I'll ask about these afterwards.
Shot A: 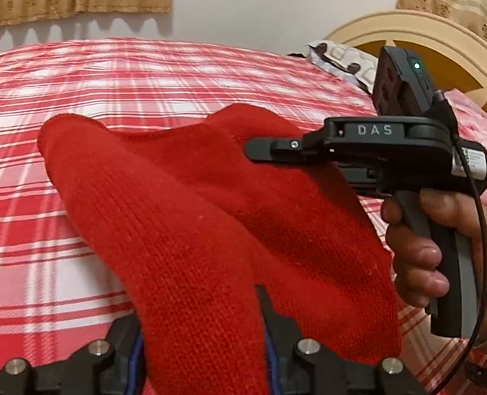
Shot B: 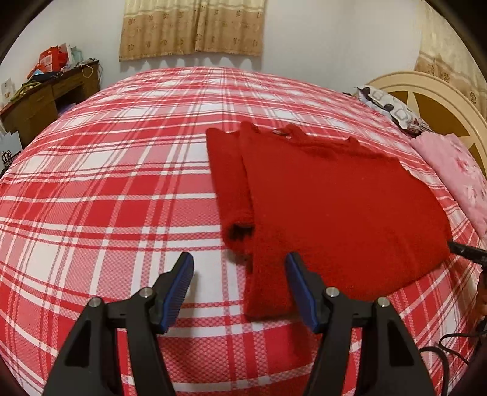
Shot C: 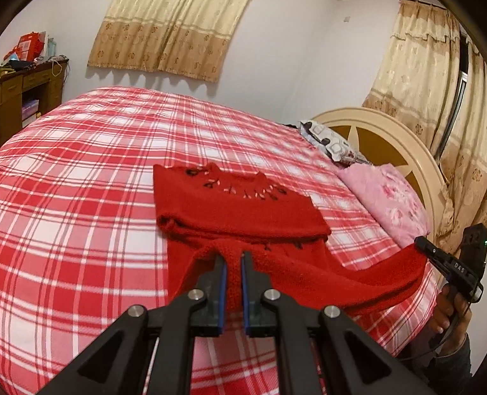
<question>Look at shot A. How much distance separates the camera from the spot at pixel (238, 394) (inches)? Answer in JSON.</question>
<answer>{"answer_in": 2.7}</answer>
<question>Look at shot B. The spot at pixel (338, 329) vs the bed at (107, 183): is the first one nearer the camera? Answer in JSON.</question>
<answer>{"answer": true}</answer>
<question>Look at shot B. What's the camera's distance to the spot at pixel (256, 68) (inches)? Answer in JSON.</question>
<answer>{"answer_in": 60.5}</answer>
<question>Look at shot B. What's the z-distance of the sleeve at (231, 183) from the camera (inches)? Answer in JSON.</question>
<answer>{"answer_in": 6.2}</answer>
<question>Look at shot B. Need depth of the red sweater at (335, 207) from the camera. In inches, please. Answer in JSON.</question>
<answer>{"answer_in": 6.3}</answer>
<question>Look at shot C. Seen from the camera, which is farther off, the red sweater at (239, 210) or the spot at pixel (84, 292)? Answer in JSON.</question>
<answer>{"answer": "red sweater at (239, 210)"}</answer>
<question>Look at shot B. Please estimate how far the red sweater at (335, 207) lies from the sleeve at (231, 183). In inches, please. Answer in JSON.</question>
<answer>{"answer_in": 3.9}</answer>
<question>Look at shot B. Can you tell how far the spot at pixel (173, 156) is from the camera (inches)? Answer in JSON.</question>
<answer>{"answer_in": 8.2}</answer>
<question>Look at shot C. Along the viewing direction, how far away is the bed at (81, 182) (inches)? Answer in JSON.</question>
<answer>{"answer_in": 10.3}</answer>
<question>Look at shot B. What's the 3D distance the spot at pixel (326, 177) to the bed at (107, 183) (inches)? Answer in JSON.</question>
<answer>{"answer_in": 9.7}</answer>
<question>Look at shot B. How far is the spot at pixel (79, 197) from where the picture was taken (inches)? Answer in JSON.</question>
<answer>{"answer_in": 5.9}</answer>
